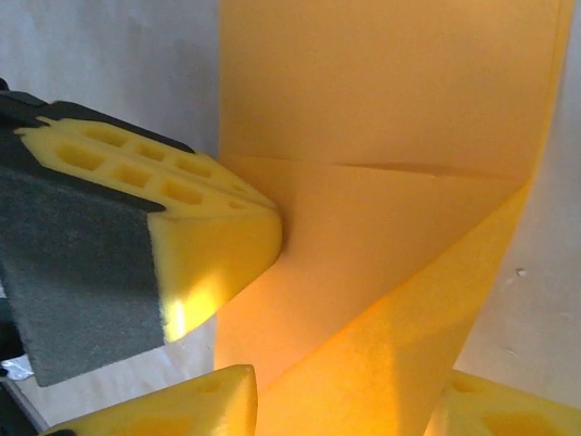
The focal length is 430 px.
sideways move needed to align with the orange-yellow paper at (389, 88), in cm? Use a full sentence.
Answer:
The left/right gap between the gripper fingers and the orange-yellow paper at (389, 88) measures 1.2 centimeters right.
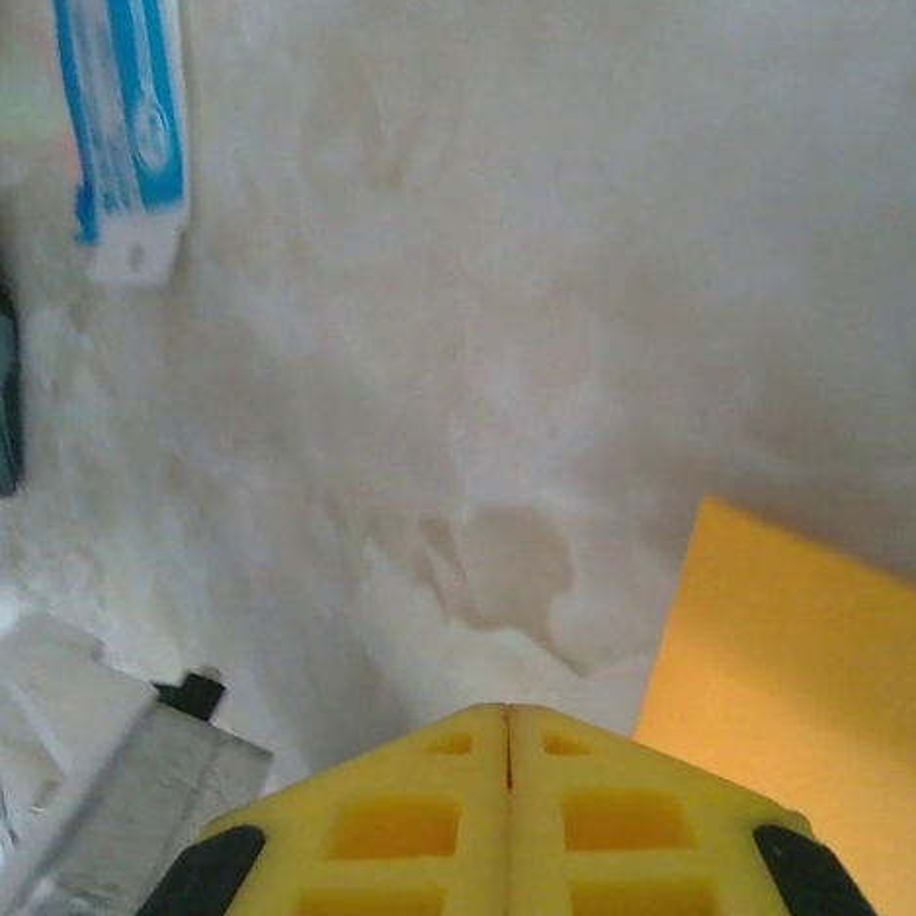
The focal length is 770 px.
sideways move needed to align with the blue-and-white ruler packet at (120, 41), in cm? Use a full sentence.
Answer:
The left/right gap between the gripper fingers and the blue-and-white ruler packet at (120, 41) measures 10.5 centimeters left.
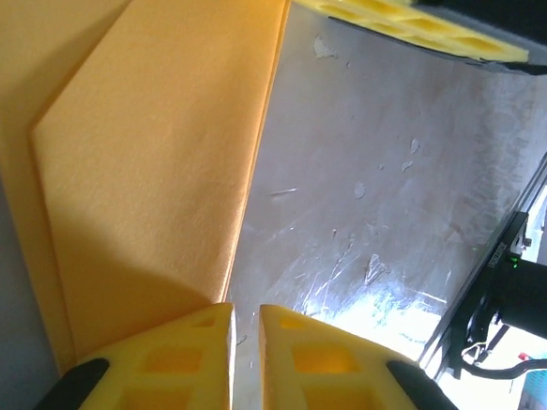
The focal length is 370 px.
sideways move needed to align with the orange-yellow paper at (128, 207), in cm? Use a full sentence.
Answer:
The left/right gap between the gripper fingers and the orange-yellow paper at (128, 207) measures 2.3 centimeters left.
